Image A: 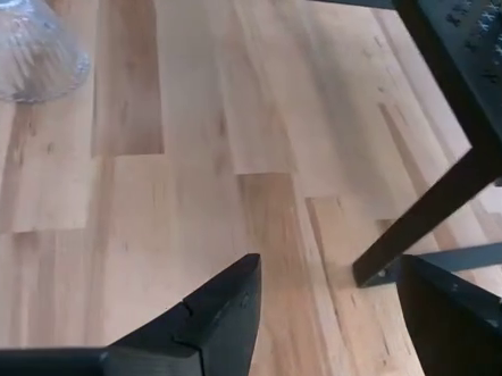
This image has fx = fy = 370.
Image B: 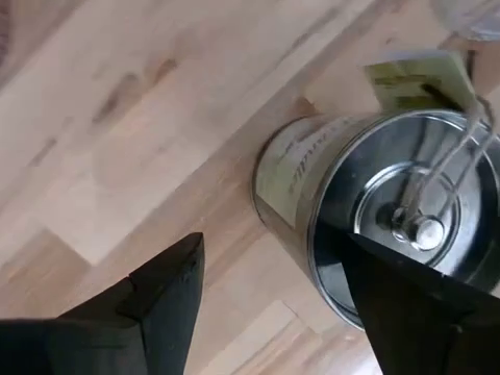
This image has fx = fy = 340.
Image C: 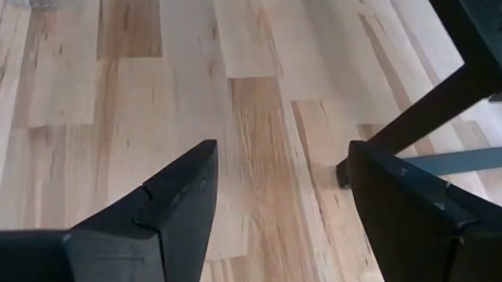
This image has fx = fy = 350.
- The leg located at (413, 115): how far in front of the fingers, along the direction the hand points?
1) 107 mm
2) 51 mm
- 2
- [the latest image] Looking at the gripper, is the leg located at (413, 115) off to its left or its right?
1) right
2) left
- 1
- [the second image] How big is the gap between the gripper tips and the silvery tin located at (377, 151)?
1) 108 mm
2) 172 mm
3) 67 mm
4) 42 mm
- 4
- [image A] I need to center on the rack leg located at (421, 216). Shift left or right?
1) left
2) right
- 2
